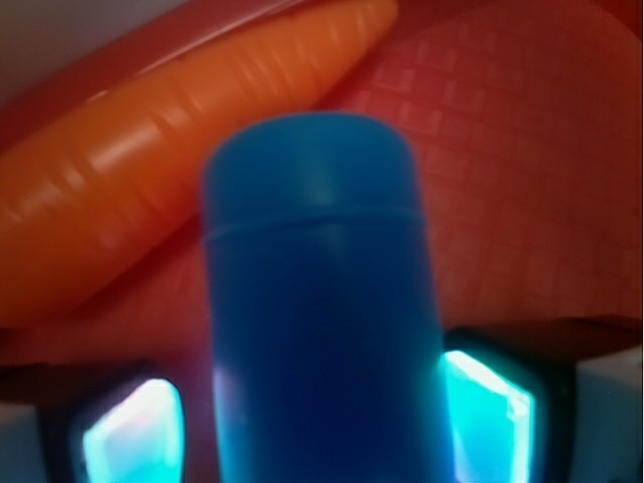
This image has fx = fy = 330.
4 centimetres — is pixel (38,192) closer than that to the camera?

nope

